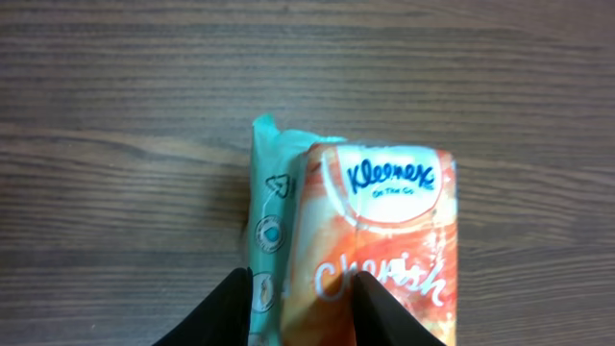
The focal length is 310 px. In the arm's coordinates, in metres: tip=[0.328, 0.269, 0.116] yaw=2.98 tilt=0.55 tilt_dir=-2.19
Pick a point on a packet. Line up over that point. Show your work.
Packet: at (377, 216)
Where the gripper would land: (304, 286)
Gap right in the picture ≈ 0.020 m
Gap up in the picture ≈ 0.021 m
Picture right, in the arm's axes = (cos(yaw), sin(yaw)) = (cos(2.98), sin(2.98)) = (-0.987, 0.161)
Picture up, in the arm's axes = (-sin(yaw), cos(yaw)) = (-0.161, -0.987)
Move = gap right × picture right + gap up × picture up = 0.020 × (-0.987, 0.161) + 0.021 × (-0.161, -0.987) = (-0.023, -0.018) m
Target = tip + move = (0.328, 0.269) + (-0.023, -0.018) = (0.305, 0.251) m
Length of the move = √((-0.023)² + (-0.018)²) = 0.029 m
Lined up before moving (within 0.02 m)? 0.029 ≥ 0.02, so no
